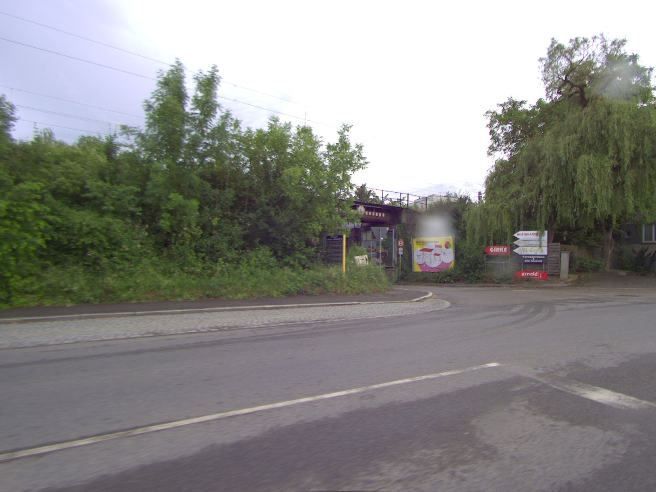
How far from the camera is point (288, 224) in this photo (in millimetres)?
15265

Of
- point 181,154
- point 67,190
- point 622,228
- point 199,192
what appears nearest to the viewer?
point 67,190

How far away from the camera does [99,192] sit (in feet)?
38.9

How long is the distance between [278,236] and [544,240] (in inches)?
676

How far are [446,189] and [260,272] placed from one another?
22221 millimetres

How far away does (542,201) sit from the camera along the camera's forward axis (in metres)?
23.7

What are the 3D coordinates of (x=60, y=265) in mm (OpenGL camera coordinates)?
(-7229, -513, -11272)

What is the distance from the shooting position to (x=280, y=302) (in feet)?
36.1

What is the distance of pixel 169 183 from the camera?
46.5 feet

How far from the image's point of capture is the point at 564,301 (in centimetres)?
1150

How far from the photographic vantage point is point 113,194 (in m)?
12.4

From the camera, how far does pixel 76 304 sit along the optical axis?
9.78 meters

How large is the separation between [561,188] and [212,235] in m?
20.0

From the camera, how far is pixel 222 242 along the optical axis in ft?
45.6

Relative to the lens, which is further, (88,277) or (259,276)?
(259,276)

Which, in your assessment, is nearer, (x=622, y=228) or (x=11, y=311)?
(x=11, y=311)

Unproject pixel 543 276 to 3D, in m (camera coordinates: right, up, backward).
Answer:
(12.89, -1.73, -23.54)

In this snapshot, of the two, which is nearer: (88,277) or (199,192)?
(88,277)

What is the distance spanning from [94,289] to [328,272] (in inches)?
284

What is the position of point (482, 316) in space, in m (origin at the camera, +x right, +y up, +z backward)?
(3.42, -1.50, -8.78)

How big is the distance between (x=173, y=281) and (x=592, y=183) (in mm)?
20834

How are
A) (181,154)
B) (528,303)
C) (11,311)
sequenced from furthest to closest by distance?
(181,154) → (528,303) → (11,311)

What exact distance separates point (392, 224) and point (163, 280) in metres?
21.7
